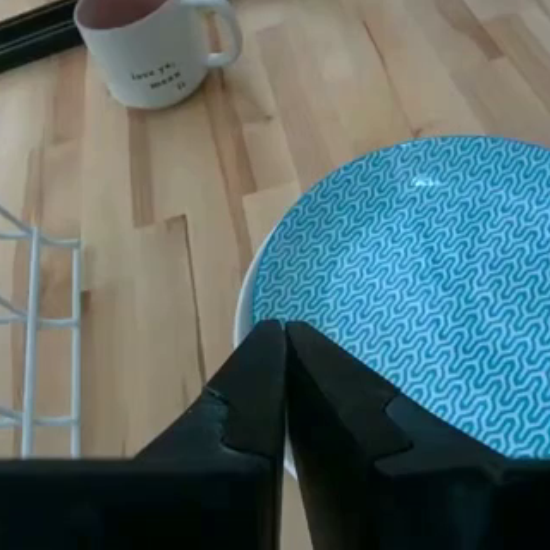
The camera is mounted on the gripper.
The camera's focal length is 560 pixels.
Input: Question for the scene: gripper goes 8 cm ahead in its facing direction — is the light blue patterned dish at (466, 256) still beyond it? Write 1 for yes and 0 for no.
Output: 1
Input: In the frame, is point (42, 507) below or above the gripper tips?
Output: Point (42, 507) appears below the gripper tips in the frame.
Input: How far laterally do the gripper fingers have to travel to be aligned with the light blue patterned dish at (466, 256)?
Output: The lateral move that lines the hand up with the light blue patterned dish at (466, 256) is 12.1 cm to the right.
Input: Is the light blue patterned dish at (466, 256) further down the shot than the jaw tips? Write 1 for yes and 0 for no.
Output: 0.
